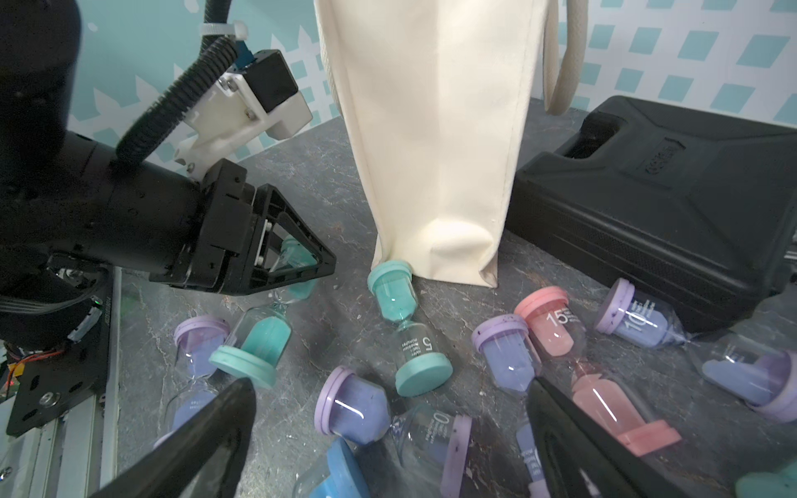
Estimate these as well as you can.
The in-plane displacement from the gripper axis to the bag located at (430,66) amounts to 2.2 cm to the right and 10.1 cm up.
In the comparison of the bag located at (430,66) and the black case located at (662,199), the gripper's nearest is the bag.
